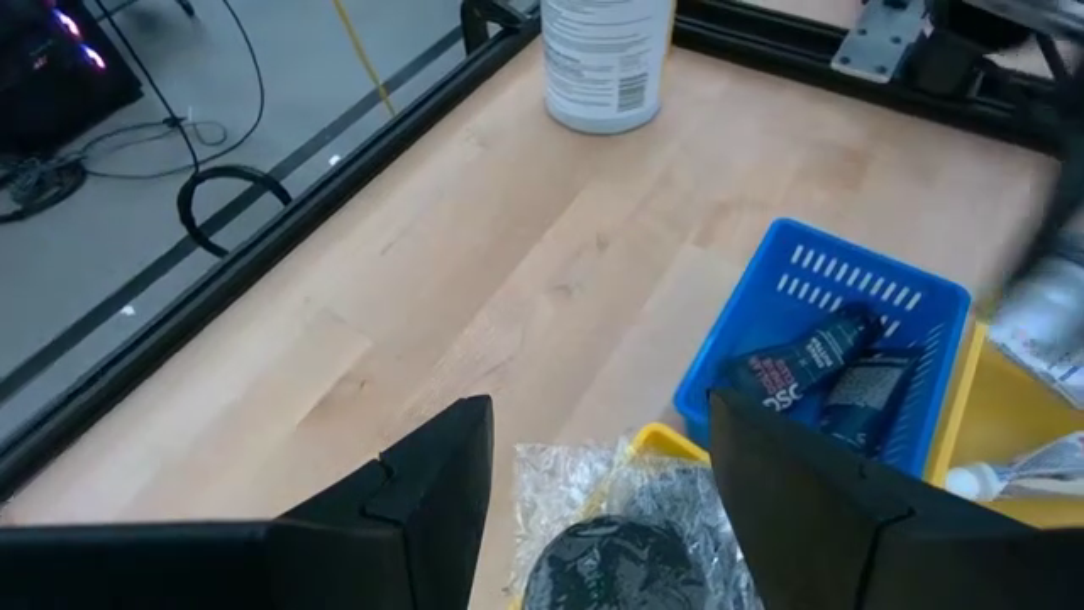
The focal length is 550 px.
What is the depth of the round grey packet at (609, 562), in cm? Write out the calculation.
True size ≈ 6.1 cm
Edges: (537, 562), (693, 562)
Apparent size = 693 − 537 = 156 px
Depth = focal length × true size / apparent size = 550 × 6.1 / 156 = 21.5 cm
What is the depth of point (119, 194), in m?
1.723
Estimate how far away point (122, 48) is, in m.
2.205
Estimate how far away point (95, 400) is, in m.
0.342
